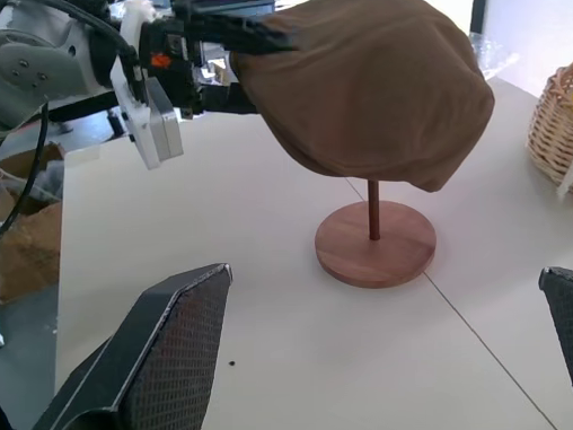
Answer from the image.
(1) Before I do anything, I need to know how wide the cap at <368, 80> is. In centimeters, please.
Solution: 19.4 centimeters wide.
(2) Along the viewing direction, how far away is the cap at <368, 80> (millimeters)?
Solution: That's 329 millimeters.
